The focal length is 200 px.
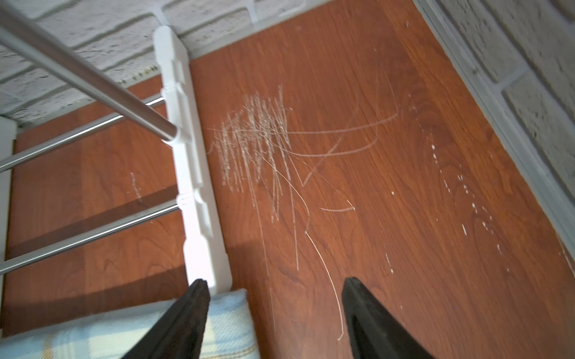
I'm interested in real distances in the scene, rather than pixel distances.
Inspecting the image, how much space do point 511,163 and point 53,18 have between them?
61.6 cm

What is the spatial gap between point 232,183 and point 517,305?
341 millimetres

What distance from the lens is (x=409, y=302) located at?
222 millimetres

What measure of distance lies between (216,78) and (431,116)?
321 mm

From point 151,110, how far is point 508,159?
414 millimetres

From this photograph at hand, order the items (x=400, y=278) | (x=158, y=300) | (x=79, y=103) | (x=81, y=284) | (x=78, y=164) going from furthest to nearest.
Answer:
(x=79, y=103) > (x=78, y=164) > (x=81, y=284) > (x=158, y=300) > (x=400, y=278)

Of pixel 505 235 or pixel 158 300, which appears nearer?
pixel 505 235

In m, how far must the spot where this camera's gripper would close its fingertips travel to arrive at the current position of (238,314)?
0.141

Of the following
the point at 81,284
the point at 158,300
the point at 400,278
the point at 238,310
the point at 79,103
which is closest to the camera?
the point at 238,310

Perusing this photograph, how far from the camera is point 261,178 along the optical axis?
11.18 inches

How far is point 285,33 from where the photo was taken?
1.092 ft

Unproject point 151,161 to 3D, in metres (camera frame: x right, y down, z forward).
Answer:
(-0.202, -0.022, 0.323)

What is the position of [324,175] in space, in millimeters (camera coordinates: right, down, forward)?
(62, -1, 269)

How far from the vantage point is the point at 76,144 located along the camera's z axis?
36.3cm

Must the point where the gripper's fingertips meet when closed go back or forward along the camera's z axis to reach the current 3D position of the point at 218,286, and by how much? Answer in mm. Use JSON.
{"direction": "forward", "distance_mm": 133}

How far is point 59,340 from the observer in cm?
24.2

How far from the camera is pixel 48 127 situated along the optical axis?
1.273 ft

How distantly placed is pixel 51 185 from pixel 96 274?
0.184m

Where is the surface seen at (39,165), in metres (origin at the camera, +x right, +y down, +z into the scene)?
(-0.435, -0.018, 0.367)

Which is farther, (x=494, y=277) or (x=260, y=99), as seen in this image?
(x=260, y=99)

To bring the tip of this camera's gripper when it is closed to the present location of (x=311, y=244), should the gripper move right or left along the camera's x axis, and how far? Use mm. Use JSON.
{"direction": "right", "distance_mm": 42}

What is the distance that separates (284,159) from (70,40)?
14.47 inches

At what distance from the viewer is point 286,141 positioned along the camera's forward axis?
0.290 meters

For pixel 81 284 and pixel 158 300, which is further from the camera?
pixel 81 284

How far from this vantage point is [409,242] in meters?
0.235

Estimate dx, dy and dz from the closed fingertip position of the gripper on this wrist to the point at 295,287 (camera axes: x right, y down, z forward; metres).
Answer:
(0.021, 0.076, 0.150)

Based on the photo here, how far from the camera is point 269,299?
9.76 inches
